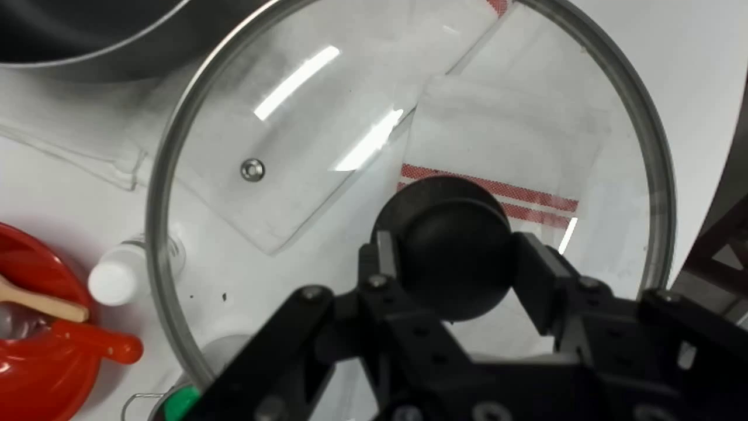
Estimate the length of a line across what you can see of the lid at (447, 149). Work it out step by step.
Physical size: about 24.3 cm
Opposite edges: (146, 214), (653, 106)
Apparent size = sqrt((653 - 146)^2 + (214 - 106)^2) = 518 px
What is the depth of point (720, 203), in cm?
116.4
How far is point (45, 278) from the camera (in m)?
0.315
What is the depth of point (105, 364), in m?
0.341
